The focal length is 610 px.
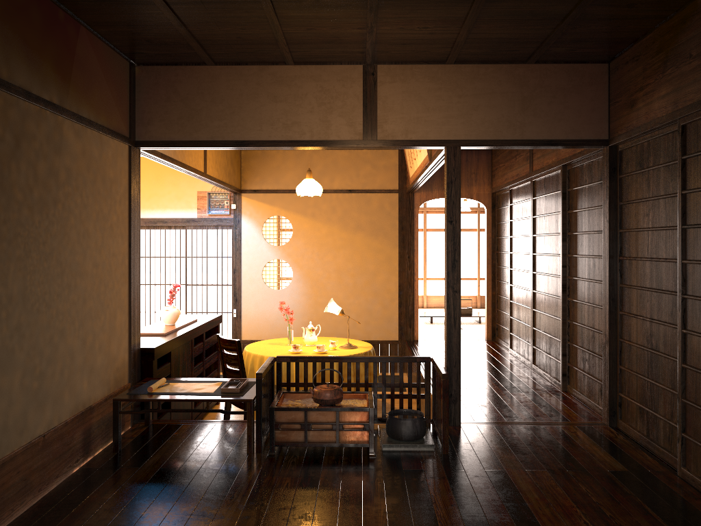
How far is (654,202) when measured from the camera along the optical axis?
150 inches

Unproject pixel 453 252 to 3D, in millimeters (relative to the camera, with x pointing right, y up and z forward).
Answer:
(739, -50, 4355)

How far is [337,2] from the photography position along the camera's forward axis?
3.28 metres

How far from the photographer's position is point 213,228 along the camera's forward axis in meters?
8.31

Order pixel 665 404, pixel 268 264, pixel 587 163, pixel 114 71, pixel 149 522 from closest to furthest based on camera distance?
pixel 149 522 < pixel 665 404 < pixel 114 71 < pixel 587 163 < pixel 268 264

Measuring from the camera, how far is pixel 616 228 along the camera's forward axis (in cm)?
433

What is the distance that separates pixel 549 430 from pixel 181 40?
142 inches

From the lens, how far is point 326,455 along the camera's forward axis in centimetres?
374

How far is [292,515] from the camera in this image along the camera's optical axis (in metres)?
2.90

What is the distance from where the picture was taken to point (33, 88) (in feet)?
10.0

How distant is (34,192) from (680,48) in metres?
3.55

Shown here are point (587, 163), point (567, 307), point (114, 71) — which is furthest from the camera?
point (567, 307)

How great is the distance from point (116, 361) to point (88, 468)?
0.78 meters

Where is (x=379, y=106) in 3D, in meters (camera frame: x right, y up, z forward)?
(0.21, 1.00, 4.37)

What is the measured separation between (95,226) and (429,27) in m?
2.39

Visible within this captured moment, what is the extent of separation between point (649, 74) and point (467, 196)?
4519 mm

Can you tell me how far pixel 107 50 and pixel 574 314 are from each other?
4.18 m

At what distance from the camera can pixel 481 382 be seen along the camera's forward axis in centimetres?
572

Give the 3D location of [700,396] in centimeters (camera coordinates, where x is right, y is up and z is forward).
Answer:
(185, -80, 321)

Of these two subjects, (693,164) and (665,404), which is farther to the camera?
(665,404)

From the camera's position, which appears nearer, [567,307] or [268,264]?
[567,307]

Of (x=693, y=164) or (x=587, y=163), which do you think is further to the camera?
(x=587, y=163)

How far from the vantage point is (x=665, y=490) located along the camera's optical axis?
10.5 ft
